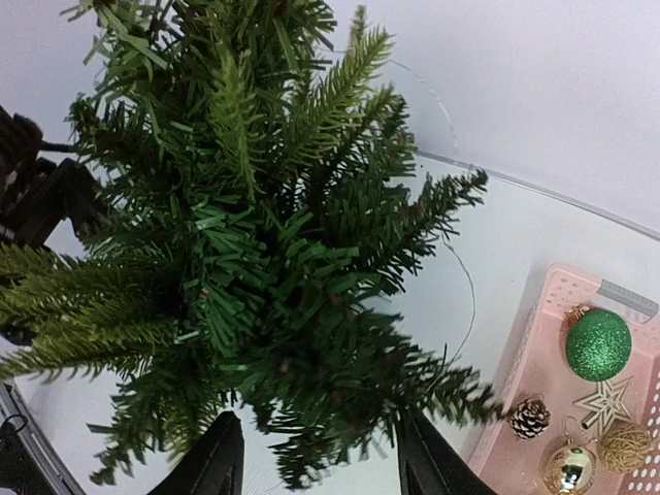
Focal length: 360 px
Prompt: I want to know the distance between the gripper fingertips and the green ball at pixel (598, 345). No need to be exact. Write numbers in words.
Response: thirty-three centimetres

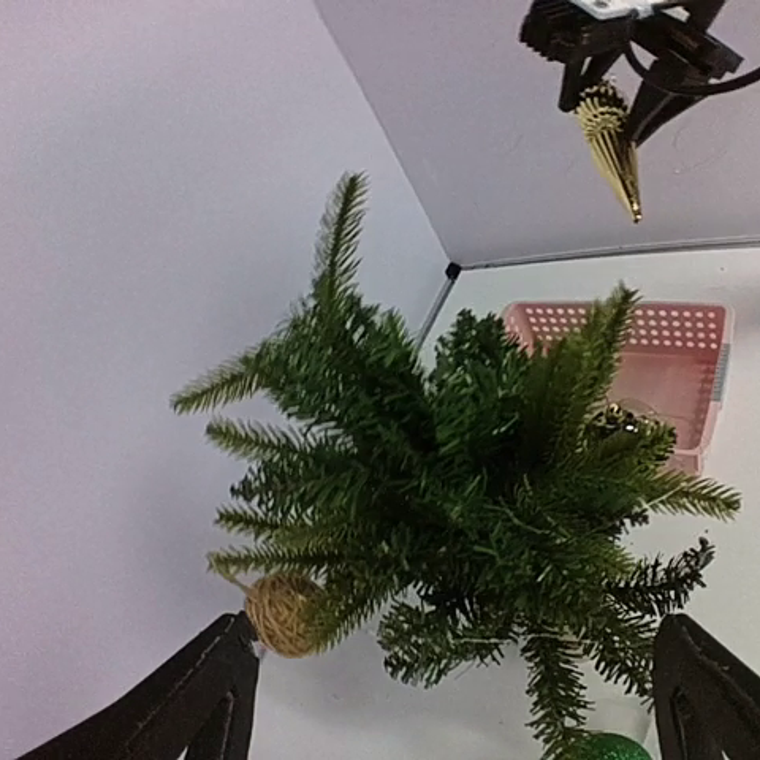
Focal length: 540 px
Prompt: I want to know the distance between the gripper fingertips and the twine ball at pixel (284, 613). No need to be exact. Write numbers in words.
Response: twenty-two centimetres

